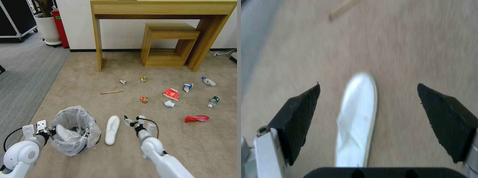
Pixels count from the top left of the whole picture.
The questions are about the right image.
Input: Which is closer: the slipper at x=357, y=119, the surface at x=310, y=139? Tell me briefly.
Output: The nearer one is the slipper at x=357, y=119.
Input: Which is closer: the surface at x=250, y=124, the surface at x=371, y=156? Tell me briefly.
Output: The surface at x=371, y=156 sits closer.
Input: What's the range from the camera to the surface at x=258, y=56, in mm? Tell me briefly.
Output: It's 785 mm away.
Input: closer to camera: the surface at x=312, y=15 or the surface at x=411, y=90? Tell me briefly.
Output: The surface at x=411, y=90 is the nearer one.
Input: Along the viewing direction, how far away is the surface at x=344, y=81, in mm? Tell me briefly.
Output: 370 mm or so.
